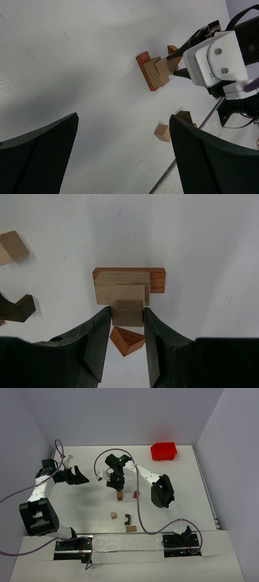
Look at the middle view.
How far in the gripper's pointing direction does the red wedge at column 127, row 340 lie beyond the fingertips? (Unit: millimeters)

Roughly 15 millimeters ahead of the tips.

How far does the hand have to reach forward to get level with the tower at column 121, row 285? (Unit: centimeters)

Still 2.6 centimeters.

